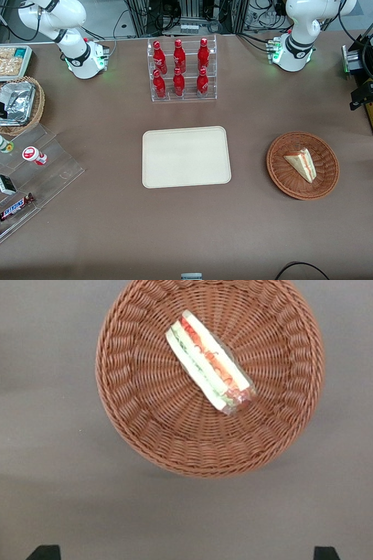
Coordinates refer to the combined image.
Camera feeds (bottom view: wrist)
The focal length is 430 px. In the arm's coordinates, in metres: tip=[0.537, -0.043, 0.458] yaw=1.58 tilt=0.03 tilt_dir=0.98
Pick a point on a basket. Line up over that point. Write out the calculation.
Basket: at (136, 403)
Where the gripper would land: (205, 396)
Error right in the image ≈ -0.095 m
Error up in the image ≈ -0.008 m
Image right, in the arm's axes = (cos(yaw), sin(yaw)) = (cos(1.58), sin(1.58)) = (-0.009, 1.000)
Image up, in the arm's axes = (-sin(yaw), cos(yaw)) = (-1.000, -0.009)
Move = error right · image right + error up · image up = -0.095 · (-0.009, 1.000) + (-0.008) · (-1.000, -0.009) = (0.009, -0.095) m
Target = tip + move = (0.537, -0.043) + (0.009, -0.095) = (0.546, -0.138) m
Distance to move = √(0.009² + (-0.095)²) = 0.095 m
Already lined up (within 0.02 m)? 0.095 ≥ 0.02, so no
